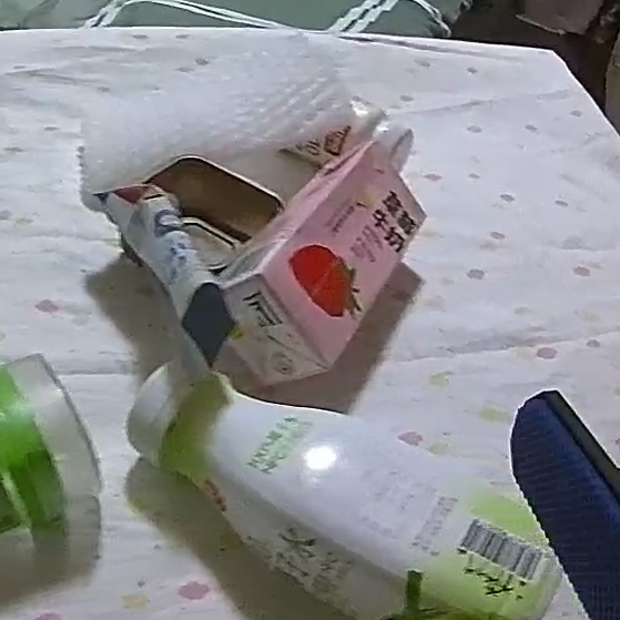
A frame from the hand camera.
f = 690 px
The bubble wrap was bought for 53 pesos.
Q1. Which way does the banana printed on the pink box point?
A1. The fruit printed on the pink box is a strawberry, not a banana.

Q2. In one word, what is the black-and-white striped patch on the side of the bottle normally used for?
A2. Scanning

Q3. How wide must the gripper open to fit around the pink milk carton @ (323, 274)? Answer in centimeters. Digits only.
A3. 5.4

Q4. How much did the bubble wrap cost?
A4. 53 pesos

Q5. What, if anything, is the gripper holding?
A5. Nothing is being held

